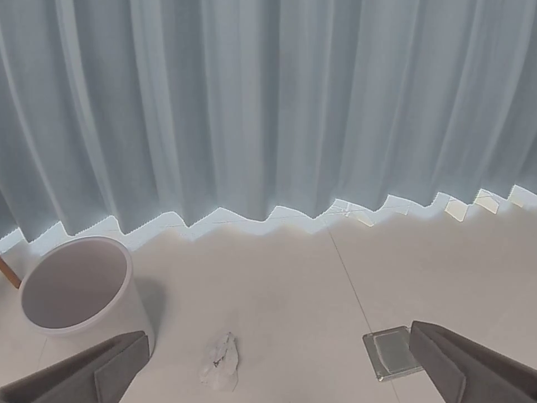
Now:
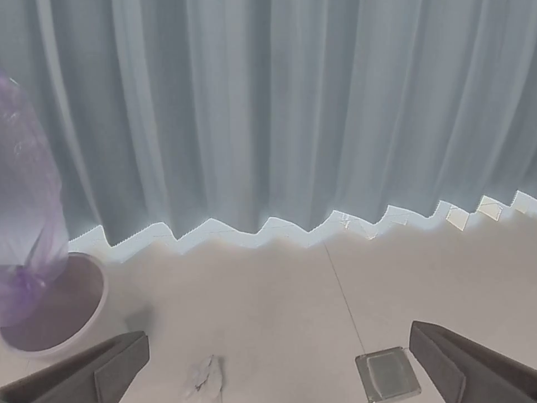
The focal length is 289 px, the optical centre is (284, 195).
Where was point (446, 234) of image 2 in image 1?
[445, 223]
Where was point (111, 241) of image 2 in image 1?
[125, 230]
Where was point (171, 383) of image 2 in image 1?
[187, 362]
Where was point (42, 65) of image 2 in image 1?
[60, 58]
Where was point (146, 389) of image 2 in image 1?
[163, 368]
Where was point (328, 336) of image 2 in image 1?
[336, 317]
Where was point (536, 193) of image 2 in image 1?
[532, 187]
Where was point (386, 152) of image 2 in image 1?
[388, 144]
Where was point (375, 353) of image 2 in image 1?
[381, 331]
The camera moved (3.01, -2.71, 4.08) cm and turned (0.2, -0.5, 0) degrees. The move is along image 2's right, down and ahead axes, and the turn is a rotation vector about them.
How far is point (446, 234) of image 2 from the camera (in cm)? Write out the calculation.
Match in image 1: (445, 223)
Lens distortion: too large to triangulate
Depth by eye ≈ 89.4 cm
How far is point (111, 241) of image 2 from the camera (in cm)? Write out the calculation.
Match in image 1: (125, 230)
Lens distortion: too large to triangulate
Depth by eye ≈ 78.0 cm
